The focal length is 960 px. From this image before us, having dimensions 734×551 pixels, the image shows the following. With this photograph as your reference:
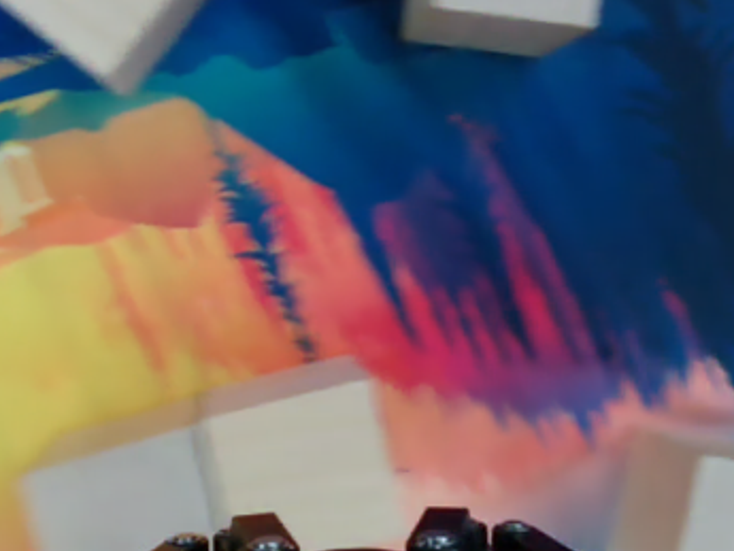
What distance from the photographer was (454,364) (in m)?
0.402

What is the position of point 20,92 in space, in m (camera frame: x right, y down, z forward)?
(-0.134, -0.071, 0.373)

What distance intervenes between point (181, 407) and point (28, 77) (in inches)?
5.54

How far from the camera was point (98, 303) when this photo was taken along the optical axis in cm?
38.0

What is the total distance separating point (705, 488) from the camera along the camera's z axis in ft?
1.169

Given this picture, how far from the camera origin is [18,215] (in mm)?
374

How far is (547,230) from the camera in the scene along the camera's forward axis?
1.323 ft

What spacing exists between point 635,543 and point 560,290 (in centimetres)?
10.7

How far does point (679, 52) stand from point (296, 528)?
252 millimetres

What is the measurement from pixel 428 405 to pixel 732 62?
7.67 inches

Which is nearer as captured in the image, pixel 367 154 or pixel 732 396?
pixel 367 154

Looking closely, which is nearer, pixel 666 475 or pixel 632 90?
pixel 666 475

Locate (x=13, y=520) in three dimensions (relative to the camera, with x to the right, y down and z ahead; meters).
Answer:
(-0.139, 0.096, 0.379)

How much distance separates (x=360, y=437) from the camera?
1.108 ft

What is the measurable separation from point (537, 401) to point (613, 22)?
0.162 metres

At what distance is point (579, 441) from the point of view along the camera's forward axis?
0.410 m

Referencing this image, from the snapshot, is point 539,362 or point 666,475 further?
point 539,362

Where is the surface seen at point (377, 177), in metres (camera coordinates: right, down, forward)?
(0.004, -0.040, 0.393)

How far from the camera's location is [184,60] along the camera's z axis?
0.381 m

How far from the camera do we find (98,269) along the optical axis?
0.380m

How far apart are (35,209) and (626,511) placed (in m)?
0.271
